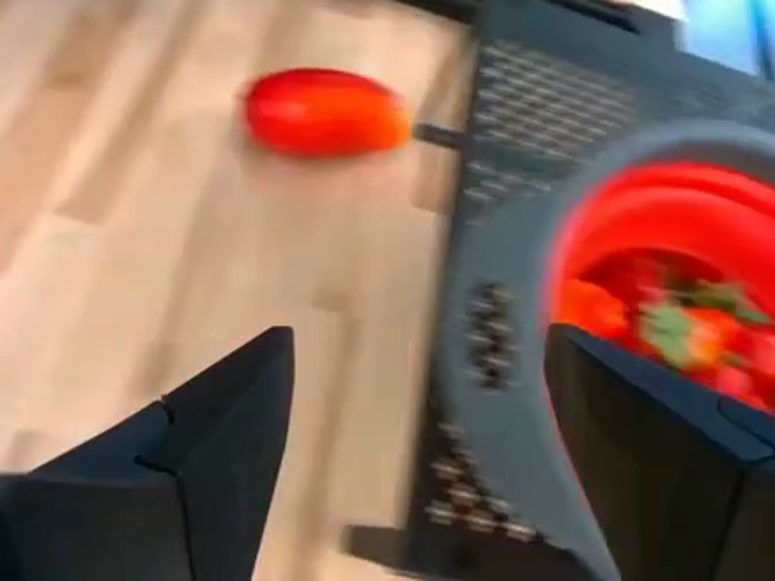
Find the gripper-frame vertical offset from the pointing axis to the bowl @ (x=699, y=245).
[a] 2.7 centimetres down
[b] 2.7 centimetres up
a

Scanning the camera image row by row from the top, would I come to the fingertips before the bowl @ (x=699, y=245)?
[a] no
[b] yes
a

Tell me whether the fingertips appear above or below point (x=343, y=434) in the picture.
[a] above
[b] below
a

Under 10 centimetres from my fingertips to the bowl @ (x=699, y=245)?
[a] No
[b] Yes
a

